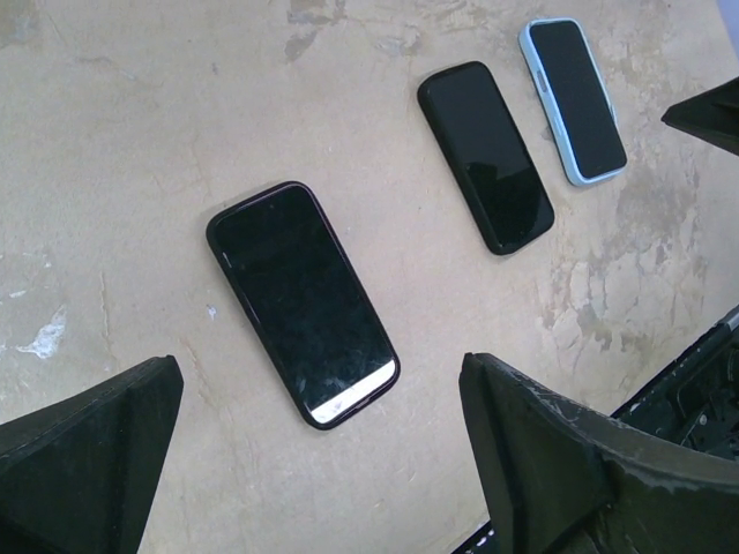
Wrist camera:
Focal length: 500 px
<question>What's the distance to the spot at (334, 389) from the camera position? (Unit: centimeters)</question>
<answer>Maybe 31.6cm.</answer>
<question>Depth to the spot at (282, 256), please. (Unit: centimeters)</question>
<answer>Somewhere near 31.0cm.</answer>
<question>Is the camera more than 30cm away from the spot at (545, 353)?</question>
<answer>Yes.</answer>
